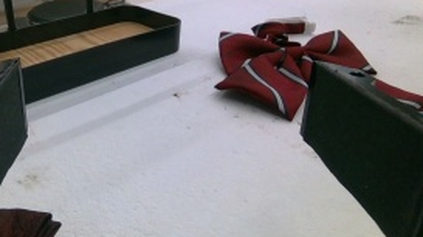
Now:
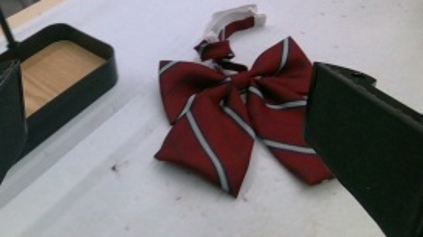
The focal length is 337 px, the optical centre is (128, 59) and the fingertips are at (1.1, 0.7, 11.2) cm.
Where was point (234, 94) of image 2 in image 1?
[288, 59]
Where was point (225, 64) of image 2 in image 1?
[279, 42]
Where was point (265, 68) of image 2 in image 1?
[317, 47]
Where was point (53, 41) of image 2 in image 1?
[119, 21]
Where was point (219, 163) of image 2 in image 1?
[278, 94]
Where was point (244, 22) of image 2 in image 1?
[295, 26]
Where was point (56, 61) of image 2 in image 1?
[120, 29]
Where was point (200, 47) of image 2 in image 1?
[256, 28]
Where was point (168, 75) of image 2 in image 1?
[227, 41]
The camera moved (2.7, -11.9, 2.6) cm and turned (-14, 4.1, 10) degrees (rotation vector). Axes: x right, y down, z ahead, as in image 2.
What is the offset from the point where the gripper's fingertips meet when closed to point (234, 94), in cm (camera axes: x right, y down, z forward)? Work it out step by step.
Match in image 1: (288, 59)
Lens distortion: small
Corrected for the turn = (288, 59) rotated by (14, -4.1, -10) degrees = (255, -50)
Parallax in y = -50 - 94 = -144 px
Pixels from centre = -50 - 59 = -109 px
Depth = (focal length · move down - pixels from centre · move ahead) / parallax = (337 · (-11.9) - (-109) · 2.6) / (-144) = (-4010.3 - (-283.4)) / (-144) = -3726.9 / (-144) = 25.9 cm
Right of the camera = (x - centre x) · depth / focal length = (234 - 128) · 25.9 / 337 = 8.1 cm
Down from the camera = (y - centre y) · depth / focal length = (94 - 59) · 25.9 / 337 = 2.7 cm
From the fingertips = (right, down, depth) - fingertips = (8.1, 2.7, 25.9) - (1.1, 0.7, 11.2) = (7.0, 2.0, 14.7) cm
Would the fingertips close on that exact spot? no
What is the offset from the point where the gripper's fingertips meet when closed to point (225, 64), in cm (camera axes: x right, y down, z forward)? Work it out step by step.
Match in image 1: (279, 42)
Lens distortion: small
Corrected for the turn = (279, 42) rotated by (14, -4.1, -10) degrees = (245, -66)
Parallax in y = -66 - 64 = -130 px
Pixels from centre = -66 - 59 = -125 px
Depth = (focal length · move down - pixels from centre · move ahead) / parallax = (337 · (-11.9) - (-125) · 2.6) / (-130) = (-4010.3 - (-325)) / (-130) = -3685.3 / (-130) = 28.3 cm
Right of the camera = (x - centre x) · depth / focal length = (225 - 128) · 28.3 / 337 = 8.1 cm
Down from the camera = (y - centre y) · depth / focal length = (64 - 59) · 28.3 / 337 = 0.4 cm
From the fingertips = (right, down, depth) - fingertips = (8.1, 0.4, 28.3) - (1.1, 0.7, 11.2) = (7.0, -0.3, 17.1) cm
Would the fingertips close on that exact spot? no
